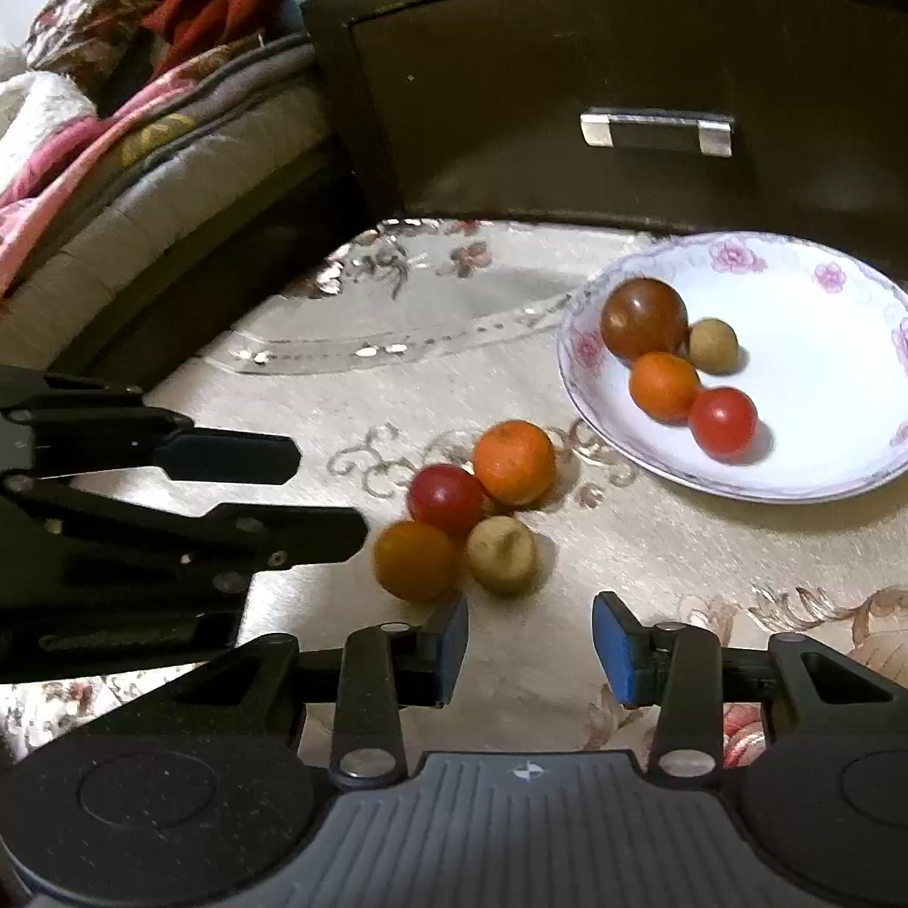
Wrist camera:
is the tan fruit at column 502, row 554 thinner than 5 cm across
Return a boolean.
True
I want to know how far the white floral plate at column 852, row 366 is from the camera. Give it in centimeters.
Somewhere near 23 cm.
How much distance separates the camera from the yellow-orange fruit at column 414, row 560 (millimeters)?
192 mm, roughly.
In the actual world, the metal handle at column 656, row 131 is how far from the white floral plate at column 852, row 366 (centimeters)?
About 17 cm apart.
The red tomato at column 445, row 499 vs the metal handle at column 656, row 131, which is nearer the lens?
That would be the red tomato.
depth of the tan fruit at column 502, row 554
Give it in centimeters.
Its depth is about 20 cm.
